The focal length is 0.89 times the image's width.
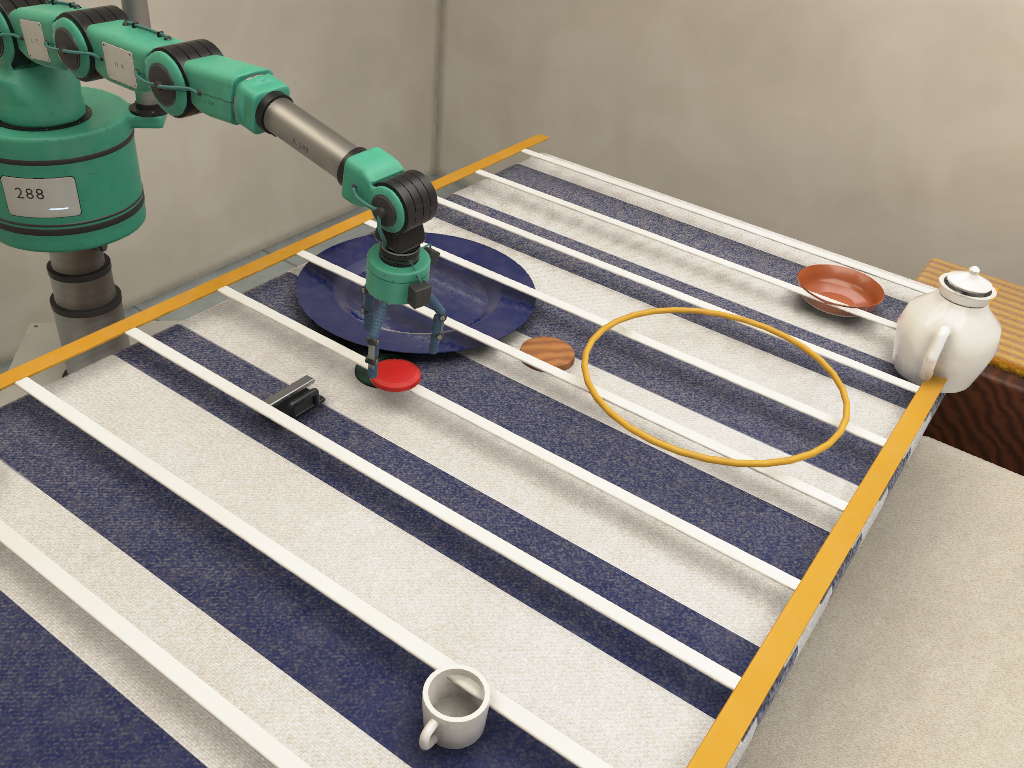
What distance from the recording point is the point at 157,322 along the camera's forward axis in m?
2.638

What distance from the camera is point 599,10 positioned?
11.747 ft

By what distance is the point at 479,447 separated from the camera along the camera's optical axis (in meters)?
1.558

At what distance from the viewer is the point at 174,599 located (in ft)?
4.079

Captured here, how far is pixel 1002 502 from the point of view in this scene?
215.2cm

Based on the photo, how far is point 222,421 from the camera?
155.6 centimetres

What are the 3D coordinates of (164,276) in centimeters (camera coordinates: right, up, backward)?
(-126.6, 39.2, -334.4)

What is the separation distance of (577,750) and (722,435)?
0.737 m

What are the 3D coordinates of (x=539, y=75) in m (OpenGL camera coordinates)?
(0.116, 1.300, -3.868)

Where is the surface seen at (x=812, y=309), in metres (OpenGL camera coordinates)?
(0.670, 0.166, -2.045)

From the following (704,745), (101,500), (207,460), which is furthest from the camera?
(207,460)

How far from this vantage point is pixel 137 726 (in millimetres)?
1087

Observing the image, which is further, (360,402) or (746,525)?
(360,402)

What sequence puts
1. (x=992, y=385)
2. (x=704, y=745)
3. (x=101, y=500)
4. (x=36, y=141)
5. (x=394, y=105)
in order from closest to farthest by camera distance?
1. (x=704, y=745)
2. (x=101, y=500)
3. (x=36, y=141)
4. (x=992, y=385)
5. (x=394, y=105)

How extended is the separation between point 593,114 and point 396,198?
8.699 ft

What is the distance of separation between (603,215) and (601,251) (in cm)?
10.9

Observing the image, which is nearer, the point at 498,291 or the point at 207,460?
the point at 207,460

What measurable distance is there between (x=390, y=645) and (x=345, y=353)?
2.040ft

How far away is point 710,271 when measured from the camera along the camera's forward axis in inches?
84.68

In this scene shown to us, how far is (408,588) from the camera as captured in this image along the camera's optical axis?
4.246 ft

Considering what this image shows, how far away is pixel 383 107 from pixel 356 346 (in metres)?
2.468

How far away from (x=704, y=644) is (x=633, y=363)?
67.8 centimetres

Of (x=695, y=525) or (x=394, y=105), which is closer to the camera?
(x=695, y=525)
